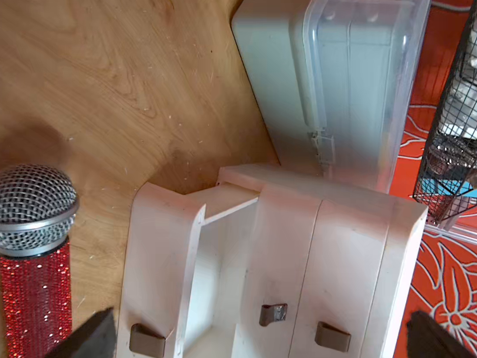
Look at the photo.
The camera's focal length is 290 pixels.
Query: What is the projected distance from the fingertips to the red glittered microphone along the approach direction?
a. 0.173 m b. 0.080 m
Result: b
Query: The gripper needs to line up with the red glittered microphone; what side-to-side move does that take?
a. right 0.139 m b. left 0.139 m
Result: b
